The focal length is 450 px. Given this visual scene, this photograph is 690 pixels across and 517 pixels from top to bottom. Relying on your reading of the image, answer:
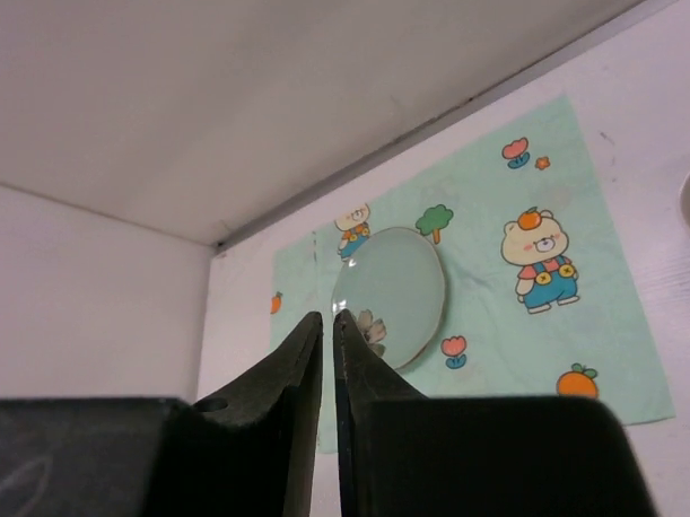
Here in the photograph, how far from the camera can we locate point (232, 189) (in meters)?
0.84

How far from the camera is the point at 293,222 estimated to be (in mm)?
841

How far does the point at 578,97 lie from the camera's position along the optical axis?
49.9 centimetres

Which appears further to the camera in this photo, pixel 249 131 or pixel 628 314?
pixel 249 131

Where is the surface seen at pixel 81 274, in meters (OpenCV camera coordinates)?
(-0.511, 0.032, 0.859)

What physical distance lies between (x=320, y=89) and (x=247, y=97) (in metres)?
0.10

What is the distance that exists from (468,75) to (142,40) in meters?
0.41

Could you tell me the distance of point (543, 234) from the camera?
1.587 ft

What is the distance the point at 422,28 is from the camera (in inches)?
20.80

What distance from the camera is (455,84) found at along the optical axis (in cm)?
60.9

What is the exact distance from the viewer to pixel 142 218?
94.0 centimetres

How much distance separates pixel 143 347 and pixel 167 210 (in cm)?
28.3

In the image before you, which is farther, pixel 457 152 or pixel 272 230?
pixel 272 230

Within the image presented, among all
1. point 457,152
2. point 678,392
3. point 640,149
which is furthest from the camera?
point 457,152

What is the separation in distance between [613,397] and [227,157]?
64.1cm

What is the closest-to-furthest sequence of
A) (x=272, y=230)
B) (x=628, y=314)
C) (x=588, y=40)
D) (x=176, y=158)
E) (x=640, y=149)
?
(x=628, y=314)
(x=640, y=149)
(x=588, y=40)
(x=176, y=158)
(x=272, y=230)

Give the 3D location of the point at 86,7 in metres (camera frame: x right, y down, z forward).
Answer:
(-0.289, -0.281, 0.495)

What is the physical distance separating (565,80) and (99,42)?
557 millimetres

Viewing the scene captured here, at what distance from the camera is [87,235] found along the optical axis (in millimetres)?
885

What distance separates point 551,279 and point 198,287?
78.7 centimetres

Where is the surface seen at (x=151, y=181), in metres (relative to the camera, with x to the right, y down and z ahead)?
(-0.354, -0.142, 0.815)

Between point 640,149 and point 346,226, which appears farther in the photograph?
point 346,226

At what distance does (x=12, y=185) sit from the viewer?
81.4 centimetres
